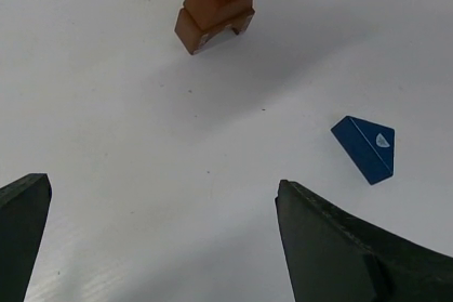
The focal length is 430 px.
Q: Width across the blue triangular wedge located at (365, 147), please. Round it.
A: 5 centimeters
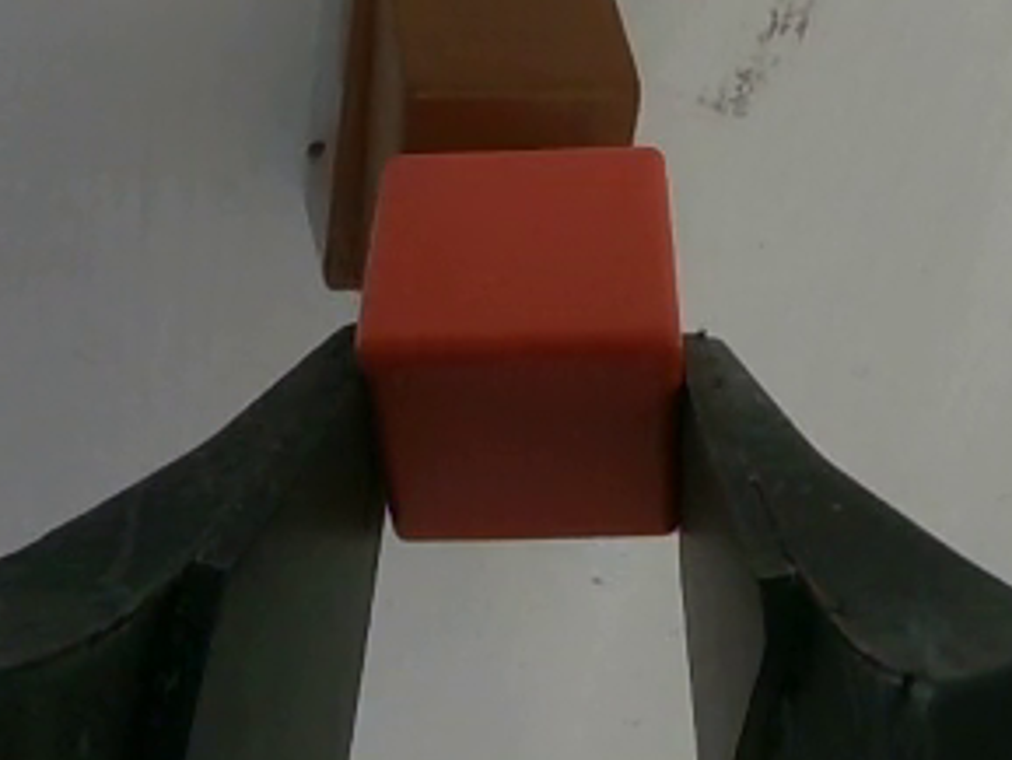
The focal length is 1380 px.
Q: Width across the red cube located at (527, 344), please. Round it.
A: 3 centimeters
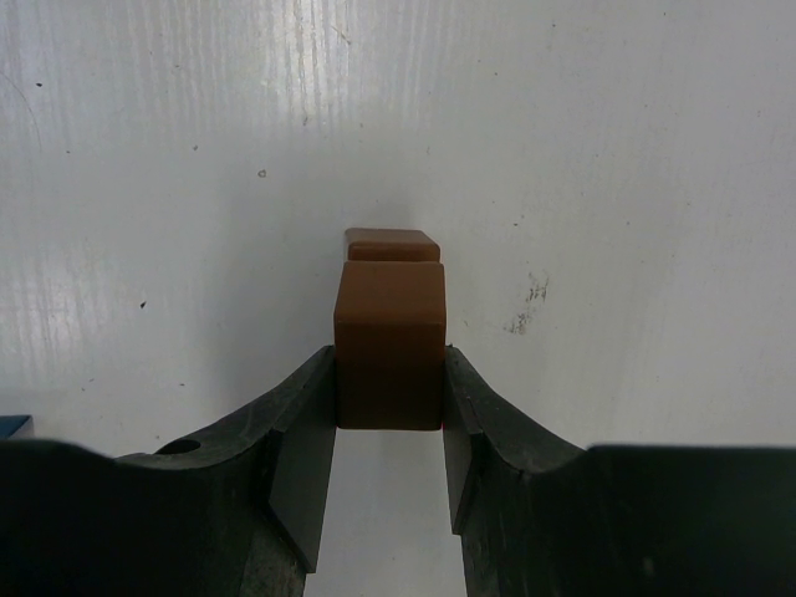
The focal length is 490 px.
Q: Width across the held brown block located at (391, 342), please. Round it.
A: 3 centimeters
